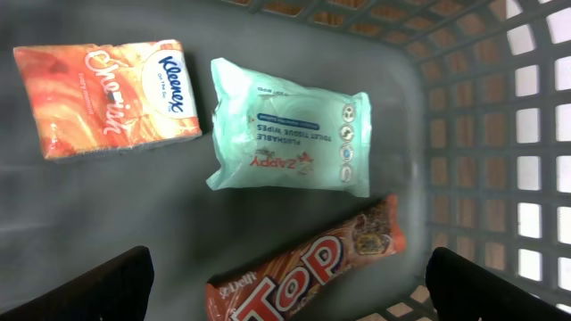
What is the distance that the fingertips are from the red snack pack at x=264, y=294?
Around 4.3 in.
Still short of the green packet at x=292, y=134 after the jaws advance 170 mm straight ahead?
No.
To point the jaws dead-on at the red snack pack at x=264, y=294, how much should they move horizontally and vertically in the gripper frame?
Left 0.6 in and down 3.5 in.
